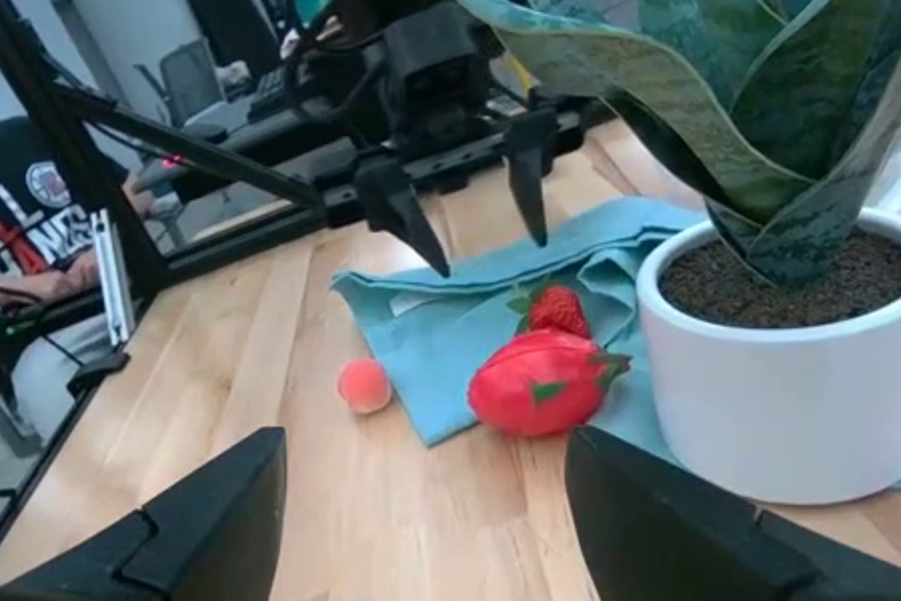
> How wide does the hand have to open to take the larger red fruit @ column 537, row 387? In centimetres, please. A rough figure will do. Just the number.
5
> Out of the larger red fruit @ column 537, row 387 and the strawberry @ column 551, row 309, which is closer in?
larger red fruit
